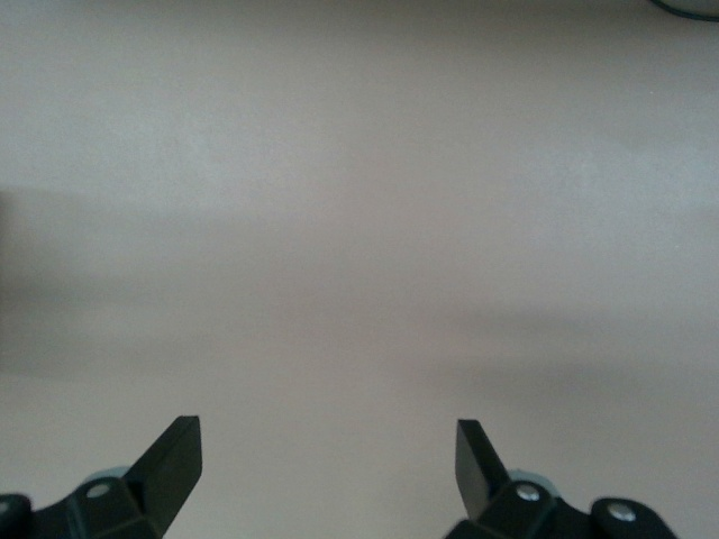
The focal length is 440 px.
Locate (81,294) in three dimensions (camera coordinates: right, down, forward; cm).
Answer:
(-37.0, 3.1, 56.7)

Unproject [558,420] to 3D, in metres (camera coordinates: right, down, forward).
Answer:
(0.260, 0.198, 0.571)

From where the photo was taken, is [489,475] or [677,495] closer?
[489,475]

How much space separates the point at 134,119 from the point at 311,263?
28.5cm

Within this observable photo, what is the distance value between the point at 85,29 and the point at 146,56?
3.16 inches

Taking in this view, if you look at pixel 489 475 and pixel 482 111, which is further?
pixel 482 111

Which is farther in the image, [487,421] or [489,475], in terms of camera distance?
[487,421]

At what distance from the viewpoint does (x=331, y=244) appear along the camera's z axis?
0.552 m

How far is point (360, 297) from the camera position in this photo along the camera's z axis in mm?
559

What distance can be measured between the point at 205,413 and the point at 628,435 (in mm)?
565

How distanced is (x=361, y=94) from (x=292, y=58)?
0.309 ft

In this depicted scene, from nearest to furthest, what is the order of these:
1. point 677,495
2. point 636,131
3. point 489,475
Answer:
point 489,475 → point 636,131 → point 677,495

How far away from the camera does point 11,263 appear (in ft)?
1.851

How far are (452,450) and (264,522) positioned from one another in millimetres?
278

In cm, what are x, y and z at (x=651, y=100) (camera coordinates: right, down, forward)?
(35.1, -20.8, 52.3)

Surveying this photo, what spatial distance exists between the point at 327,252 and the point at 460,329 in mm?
197

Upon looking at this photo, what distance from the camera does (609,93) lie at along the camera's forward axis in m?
0.523

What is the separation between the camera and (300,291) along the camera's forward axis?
1.836ft

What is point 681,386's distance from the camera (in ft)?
1.846

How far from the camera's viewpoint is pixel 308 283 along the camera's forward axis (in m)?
0.558

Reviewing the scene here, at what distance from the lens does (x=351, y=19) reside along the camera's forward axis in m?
0.521

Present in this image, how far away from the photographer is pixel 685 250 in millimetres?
543

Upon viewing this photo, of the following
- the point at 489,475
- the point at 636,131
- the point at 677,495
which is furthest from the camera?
the point at 677,495
